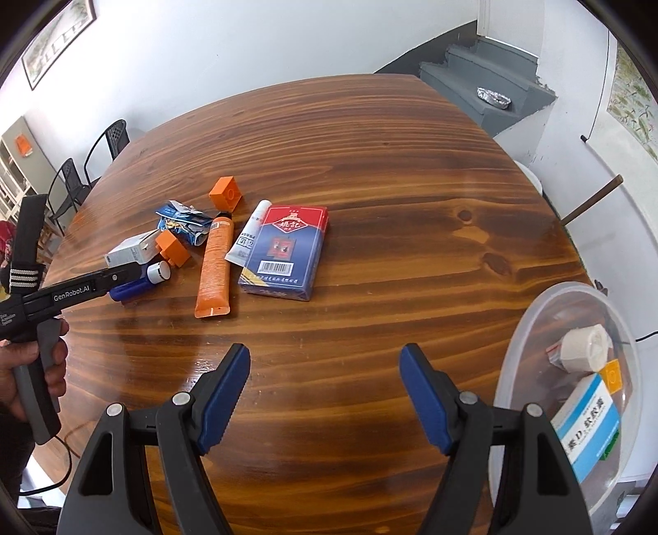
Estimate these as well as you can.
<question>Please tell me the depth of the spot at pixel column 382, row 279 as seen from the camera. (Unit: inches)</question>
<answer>8.0 inches</answer>
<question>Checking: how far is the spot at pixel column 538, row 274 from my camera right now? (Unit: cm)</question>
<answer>18.4 centimetres</answer>
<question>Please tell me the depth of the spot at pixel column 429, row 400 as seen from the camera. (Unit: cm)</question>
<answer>7.8 centimetres</answer>
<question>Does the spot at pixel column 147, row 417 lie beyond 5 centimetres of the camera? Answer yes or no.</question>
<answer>yes</answer>
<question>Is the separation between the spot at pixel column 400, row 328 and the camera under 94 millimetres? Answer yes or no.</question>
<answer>no</answer>
